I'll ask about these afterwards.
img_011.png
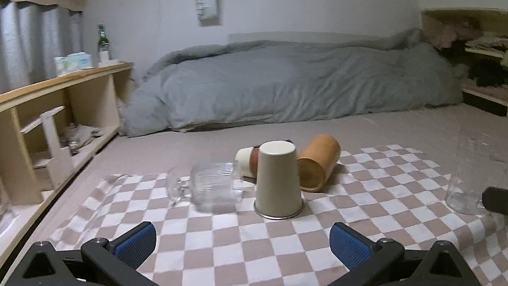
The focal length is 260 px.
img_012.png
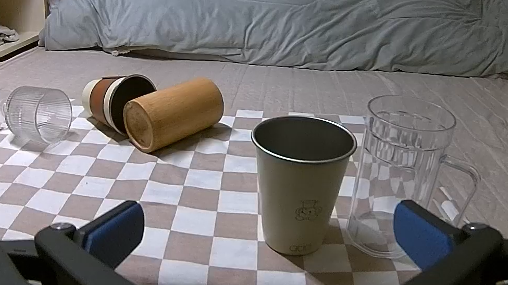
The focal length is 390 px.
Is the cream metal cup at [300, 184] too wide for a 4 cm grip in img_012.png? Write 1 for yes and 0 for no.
1

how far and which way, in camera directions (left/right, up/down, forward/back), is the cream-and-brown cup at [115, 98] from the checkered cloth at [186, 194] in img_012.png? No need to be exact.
11 cm left, 10 cm up and 8 cm forward

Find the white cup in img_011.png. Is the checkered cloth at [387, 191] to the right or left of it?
right

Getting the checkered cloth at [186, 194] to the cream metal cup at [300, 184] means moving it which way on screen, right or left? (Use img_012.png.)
right

